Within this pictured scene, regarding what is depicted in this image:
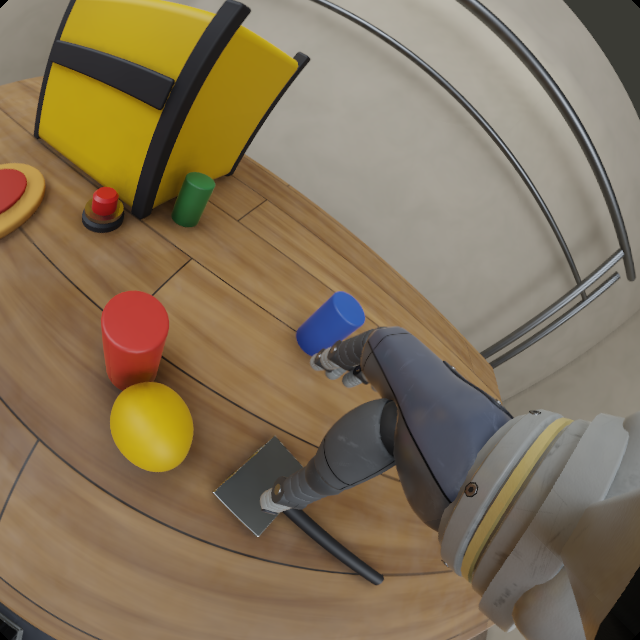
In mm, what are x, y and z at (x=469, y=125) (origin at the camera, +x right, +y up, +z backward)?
(866, 1127, -1102)

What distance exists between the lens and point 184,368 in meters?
0.243

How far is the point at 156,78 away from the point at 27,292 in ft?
0.855

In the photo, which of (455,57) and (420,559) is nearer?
(420,559)

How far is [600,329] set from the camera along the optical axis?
1.627 m

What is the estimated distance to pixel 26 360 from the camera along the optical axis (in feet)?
0.438

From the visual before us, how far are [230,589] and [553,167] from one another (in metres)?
2.190

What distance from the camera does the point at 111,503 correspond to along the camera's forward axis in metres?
0.131

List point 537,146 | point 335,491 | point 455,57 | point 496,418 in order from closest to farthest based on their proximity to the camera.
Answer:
point 496,418 < point 335,491 < point 455,57 < point 537,146

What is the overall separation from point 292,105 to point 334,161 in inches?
17.72

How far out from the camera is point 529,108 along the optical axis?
88.9cm

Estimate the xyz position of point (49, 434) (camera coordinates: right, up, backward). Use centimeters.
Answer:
(-21.9, -9.3, -12.4)

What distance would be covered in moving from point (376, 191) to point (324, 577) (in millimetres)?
1738

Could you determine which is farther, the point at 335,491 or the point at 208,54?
the point at 208,54

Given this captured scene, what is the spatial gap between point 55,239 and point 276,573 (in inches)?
16.92

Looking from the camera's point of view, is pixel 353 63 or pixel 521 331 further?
pixel 521 331

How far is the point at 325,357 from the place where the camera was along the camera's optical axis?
19.1 centimetres

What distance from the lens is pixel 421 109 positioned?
3.683ft

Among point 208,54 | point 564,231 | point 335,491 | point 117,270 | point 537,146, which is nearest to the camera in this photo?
point 335,491

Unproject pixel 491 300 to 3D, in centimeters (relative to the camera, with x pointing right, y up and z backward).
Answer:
(133.7, 15.2, -180.3)

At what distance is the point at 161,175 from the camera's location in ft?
0.876

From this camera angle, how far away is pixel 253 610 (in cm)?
13.2

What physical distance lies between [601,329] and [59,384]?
336.7cm
